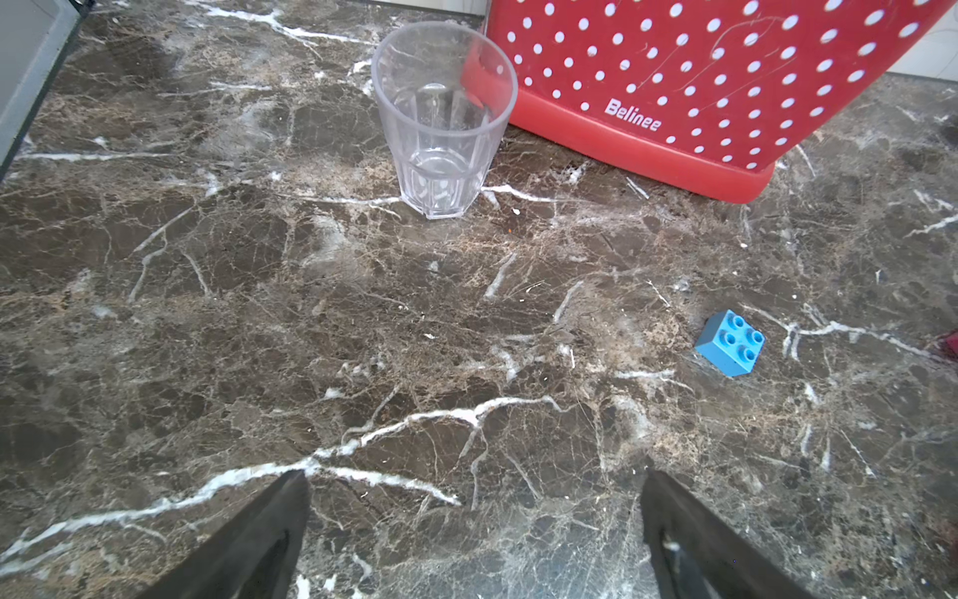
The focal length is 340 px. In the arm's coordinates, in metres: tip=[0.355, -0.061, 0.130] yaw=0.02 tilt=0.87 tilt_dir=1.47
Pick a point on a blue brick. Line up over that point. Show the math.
Blue brick: at (730, 344)
Going straight down, the gripper lands at: (448, 468)
Gap right in the image ≈ 0.198 m
Gap up in the image ≈ 0.074 m
Image right, in the arm's axes = (cos(yaw), sin(yaw)) = (cos(0.02), sin(0.02)) = (1.000, 0.020)
Image up, in the arm's axes = (-sin(yaw), cos(yaw)) = (-0.020, 1.000)
Move = gap right × image right + gap up × image up = 0.198 × (1.000, 0.020) + 0.074 × (-0.020, 1.000) = (0.197, 0.078) m
Goal = tip + move = (0.355, -0.061) + (0.197, 0.078) = (0.552, 0.017) m
Distance to move = √(0.197² + 0.078²) = 0.212 m
Lined up before moving (within 0.02 m)? 0.212 ≥ 0.02, so no
